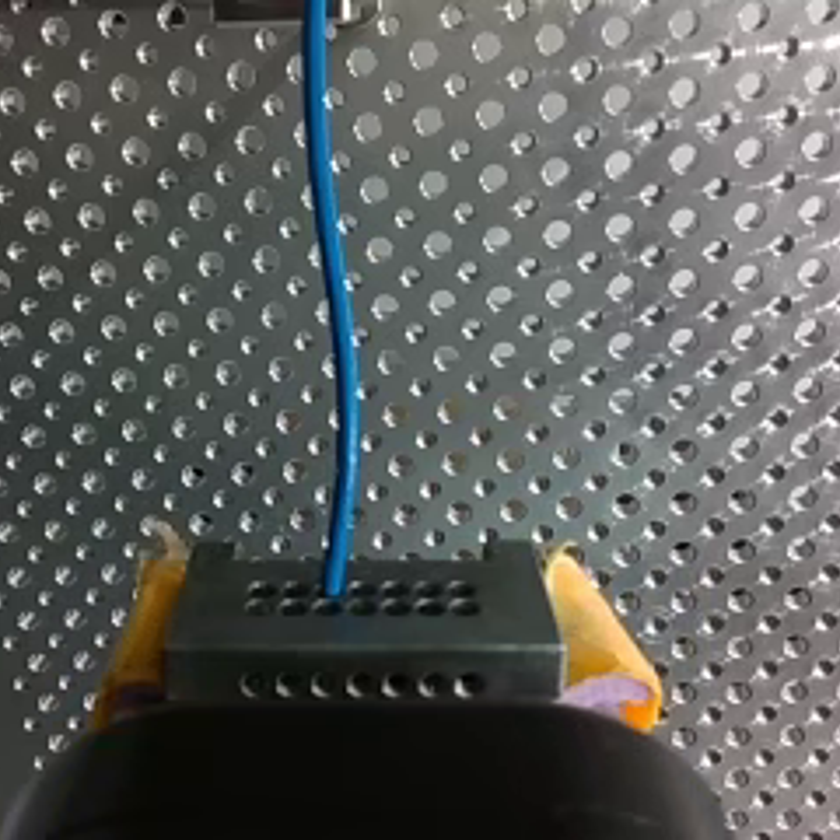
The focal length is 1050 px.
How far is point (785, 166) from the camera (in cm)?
33.4
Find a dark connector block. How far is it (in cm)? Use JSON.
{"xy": [369, 645], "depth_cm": 10.3}
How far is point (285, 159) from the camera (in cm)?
35.3
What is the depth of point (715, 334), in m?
0.356
